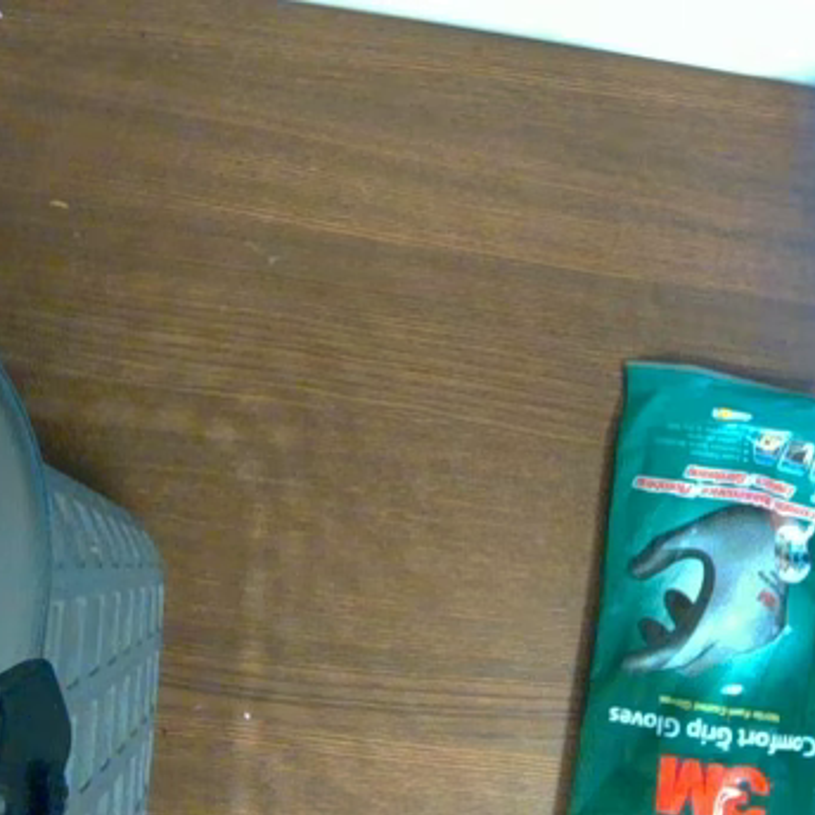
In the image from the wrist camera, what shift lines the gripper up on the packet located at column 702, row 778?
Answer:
Right by 5.2 inches, down by 10.7 inches.
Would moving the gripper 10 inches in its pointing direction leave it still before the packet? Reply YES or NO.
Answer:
NO.
